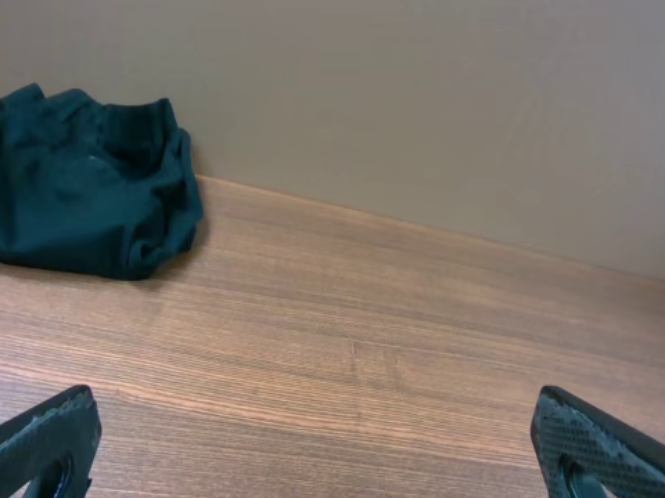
How far is pixel x=351, y=231 from me, looking through this camera? In mm, please. No need to be exact.
Answer: 571 millimetres.
How far does the camera sit from pixel x=291, y=287? In mm, please. No need to be exact.
Answer: 435 millimetres.
what's the real distance pixel x=291, y=287 to pixel x=198, y=209
In mm, please. No need to be exact.
Answer: 127 millimetres.
What is the Euclidean distance between pixel x=351, y=231 and pixel x=593, y=375? In mm, please. No need to be exact.
Answer: 302 millimetres.
Give the depth of pixel x=655, y=58 relative to the camera. In mm, please. No need to be exact.
Answer: 538 millimetres.
Now find how far pixel x=655, y=58 is from pixel x=527, y=39. In mm, please. No need to be exact.
Answer: 159 millimetres.
